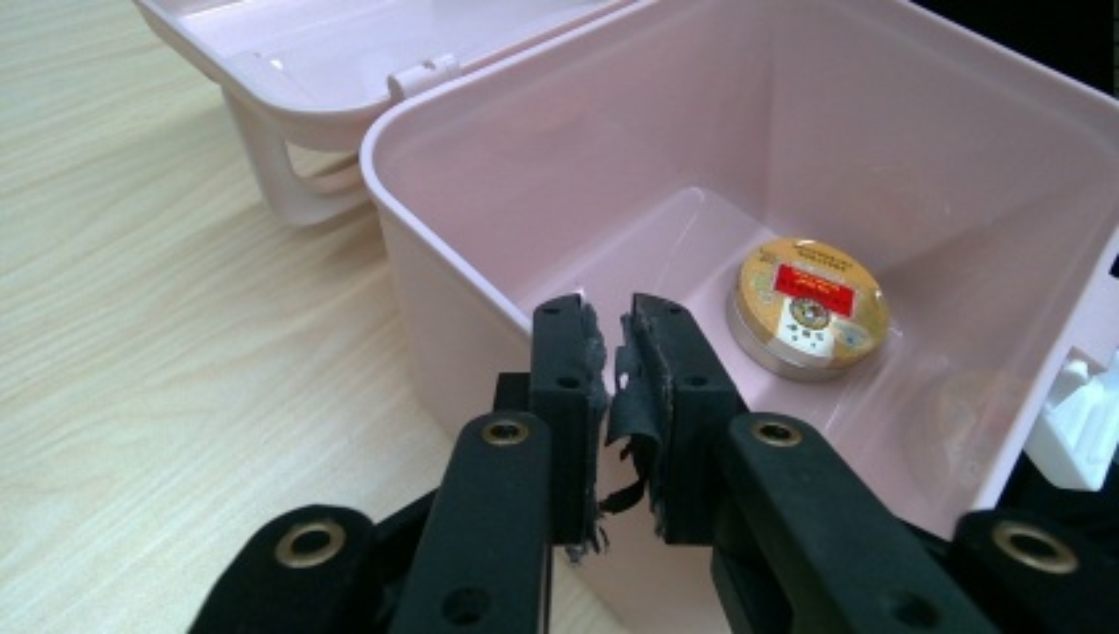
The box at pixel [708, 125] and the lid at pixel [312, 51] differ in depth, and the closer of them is the lid.
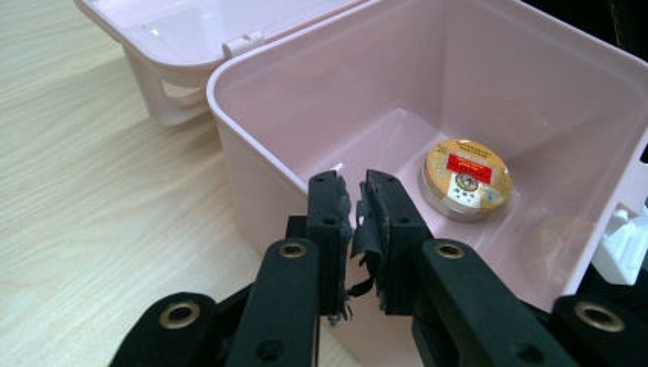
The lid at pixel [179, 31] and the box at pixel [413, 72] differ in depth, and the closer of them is the lid.
